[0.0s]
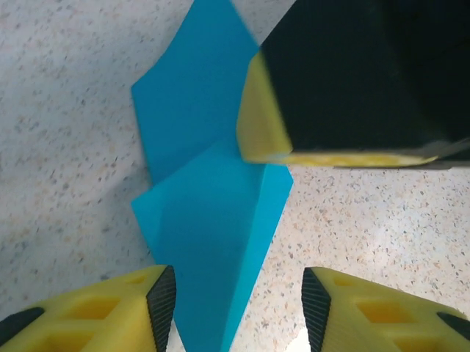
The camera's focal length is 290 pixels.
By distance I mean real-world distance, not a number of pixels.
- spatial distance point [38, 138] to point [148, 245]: 9.7cm
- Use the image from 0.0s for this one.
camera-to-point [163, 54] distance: 21.8cm
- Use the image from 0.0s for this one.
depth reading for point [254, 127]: 9.6cm
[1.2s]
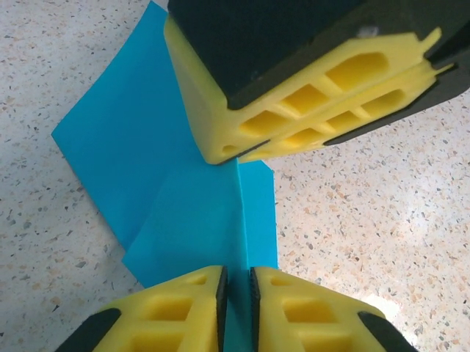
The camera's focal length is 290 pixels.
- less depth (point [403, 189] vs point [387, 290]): Point [387, 290]
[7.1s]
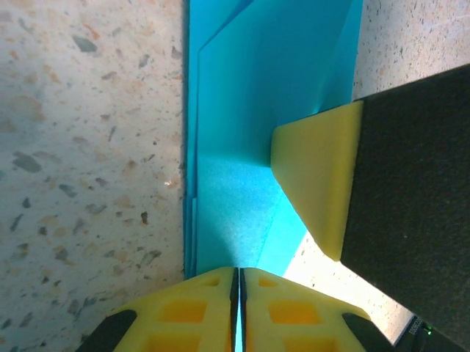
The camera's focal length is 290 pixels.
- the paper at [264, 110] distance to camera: 9.6cm
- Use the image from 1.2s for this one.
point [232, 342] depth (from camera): 9.1cm
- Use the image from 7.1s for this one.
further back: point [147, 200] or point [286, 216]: Point [286, 216]
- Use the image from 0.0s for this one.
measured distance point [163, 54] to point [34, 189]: 13.0cm
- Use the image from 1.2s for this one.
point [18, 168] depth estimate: 15.4cm
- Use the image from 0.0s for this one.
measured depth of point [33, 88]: 18.3cm
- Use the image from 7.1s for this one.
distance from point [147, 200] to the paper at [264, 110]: 4.8cm
